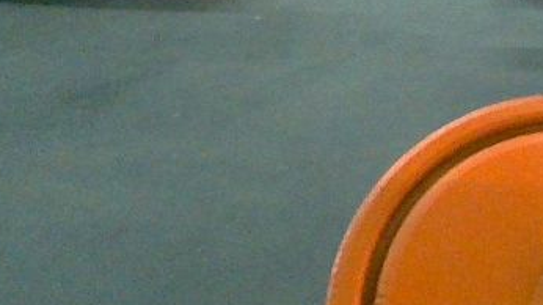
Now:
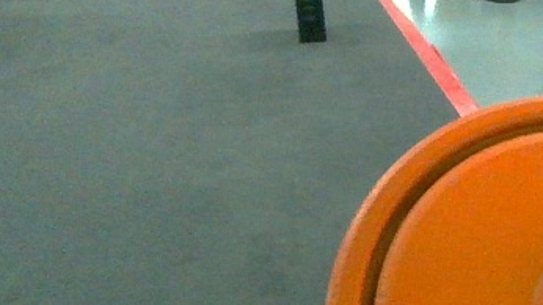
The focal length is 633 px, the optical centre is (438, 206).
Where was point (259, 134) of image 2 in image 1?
hidden
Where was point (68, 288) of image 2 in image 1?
out of view
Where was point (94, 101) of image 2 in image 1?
[364, 106]
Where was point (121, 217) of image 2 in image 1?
hidden
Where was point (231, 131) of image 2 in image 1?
hidden
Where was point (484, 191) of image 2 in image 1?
moved
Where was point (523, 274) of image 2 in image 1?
moved
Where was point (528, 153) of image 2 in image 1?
moved
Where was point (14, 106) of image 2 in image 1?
[293, 102]
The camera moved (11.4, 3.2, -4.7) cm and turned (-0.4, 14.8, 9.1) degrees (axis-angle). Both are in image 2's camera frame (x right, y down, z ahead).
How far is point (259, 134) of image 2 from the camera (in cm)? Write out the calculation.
Same point in image 1: hidden, so can't triangulate
Estimated depth: about 68.0 cm
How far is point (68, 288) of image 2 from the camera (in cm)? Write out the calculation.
Same point in image 1: out of view, so can't triangulate
Estimated depth: about 44.5 cm
